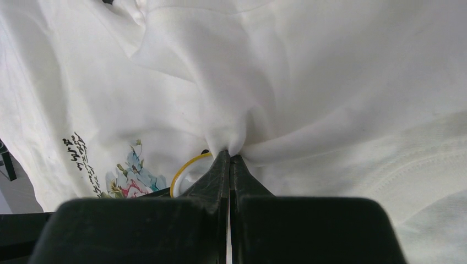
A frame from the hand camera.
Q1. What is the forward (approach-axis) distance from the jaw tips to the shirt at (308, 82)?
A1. 18 mm.

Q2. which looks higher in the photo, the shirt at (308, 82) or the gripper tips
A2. The shirt at (308, 82).

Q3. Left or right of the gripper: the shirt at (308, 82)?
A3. Right.

